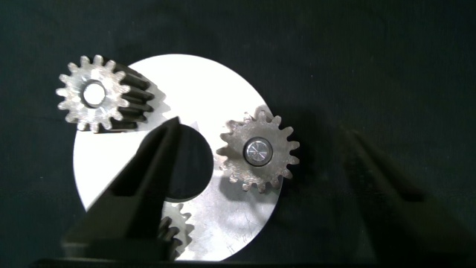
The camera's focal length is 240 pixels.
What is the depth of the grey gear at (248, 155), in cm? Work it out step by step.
Physical size ≈ 4.1 cm
Edge pixels: (221, 164), (294, 141)
Size in pixels = sqrt((294 - 221)^2 + (164 - 141)^2) = 77 px
Distance from the camera = focal length * physical size / size in pixels = 240 * 4.1 / 77 = 12.8 cm
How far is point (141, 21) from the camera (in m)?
0.16
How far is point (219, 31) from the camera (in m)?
0.16
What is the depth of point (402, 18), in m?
0.15
